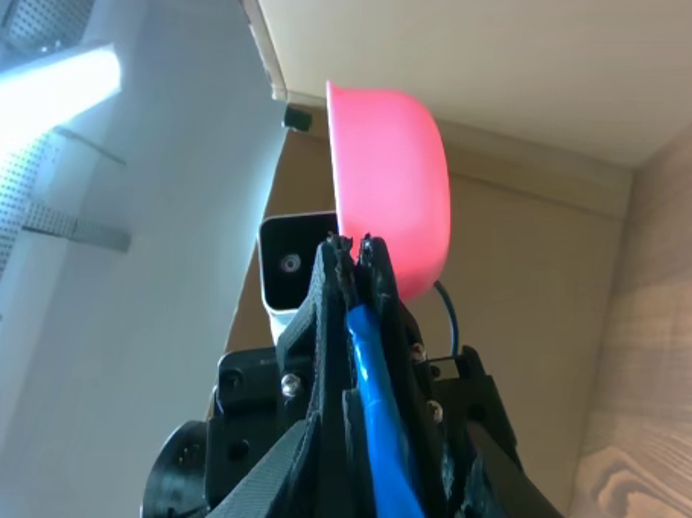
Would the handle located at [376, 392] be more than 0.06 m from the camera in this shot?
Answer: Yep.
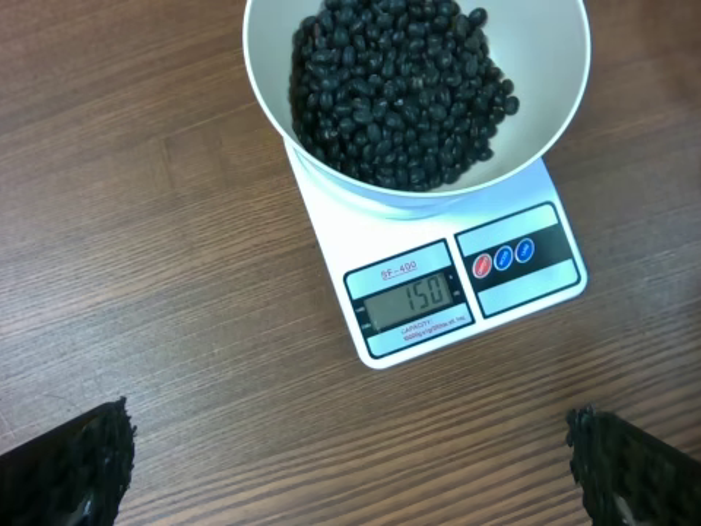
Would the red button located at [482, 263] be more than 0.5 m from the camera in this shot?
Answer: Nope.
